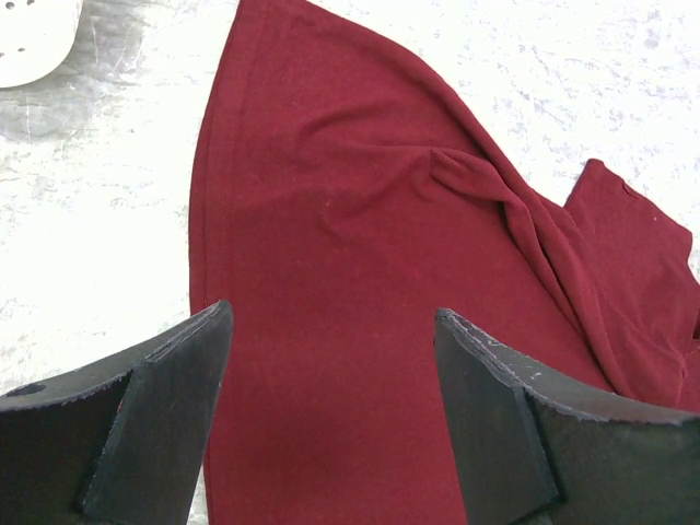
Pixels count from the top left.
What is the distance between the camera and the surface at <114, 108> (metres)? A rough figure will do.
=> 0.30 metres.
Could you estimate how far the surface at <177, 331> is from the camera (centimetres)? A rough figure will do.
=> 12 centimetres.
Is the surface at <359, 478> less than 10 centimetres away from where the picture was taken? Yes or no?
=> No.
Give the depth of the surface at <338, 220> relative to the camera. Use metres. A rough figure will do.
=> 0.34 metres.
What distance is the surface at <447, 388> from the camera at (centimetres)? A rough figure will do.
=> 13 centimetres.
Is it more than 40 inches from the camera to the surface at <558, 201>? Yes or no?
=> No.
